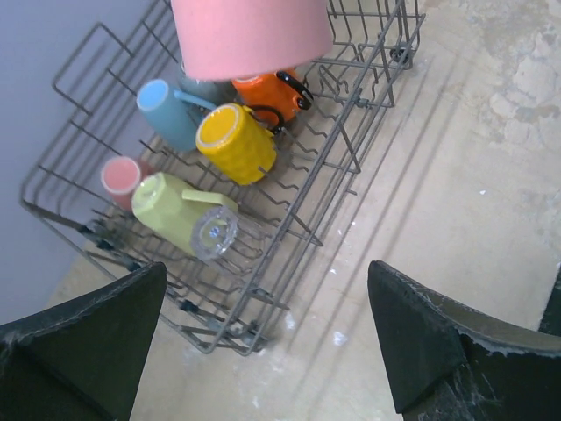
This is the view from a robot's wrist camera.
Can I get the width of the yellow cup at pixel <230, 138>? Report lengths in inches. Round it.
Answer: Maybe 4 in.
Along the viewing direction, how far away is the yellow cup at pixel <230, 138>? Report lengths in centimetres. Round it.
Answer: 44 cm or so.
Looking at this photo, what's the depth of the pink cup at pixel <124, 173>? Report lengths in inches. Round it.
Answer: That's 19 in.
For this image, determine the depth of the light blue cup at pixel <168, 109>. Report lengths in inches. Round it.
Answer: The depth is 20 in.
